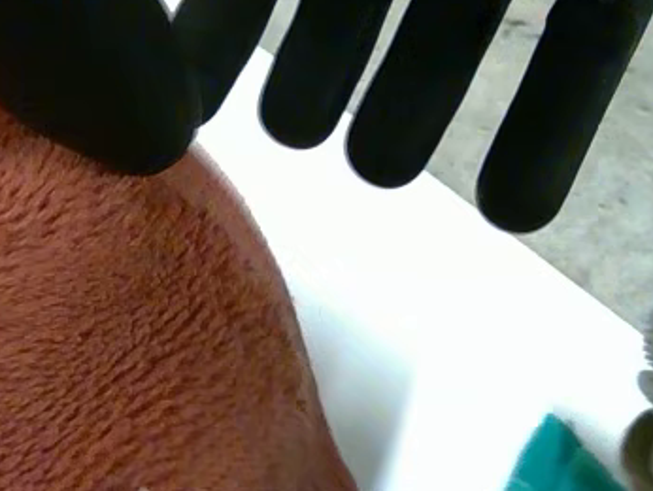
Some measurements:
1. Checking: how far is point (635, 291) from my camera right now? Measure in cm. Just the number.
48.5
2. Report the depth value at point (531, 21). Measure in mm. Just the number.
455
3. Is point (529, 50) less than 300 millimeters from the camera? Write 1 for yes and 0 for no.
0
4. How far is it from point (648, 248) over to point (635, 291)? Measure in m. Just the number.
0.030
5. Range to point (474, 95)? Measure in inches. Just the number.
18.7
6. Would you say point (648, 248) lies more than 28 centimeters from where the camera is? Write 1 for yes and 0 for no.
1
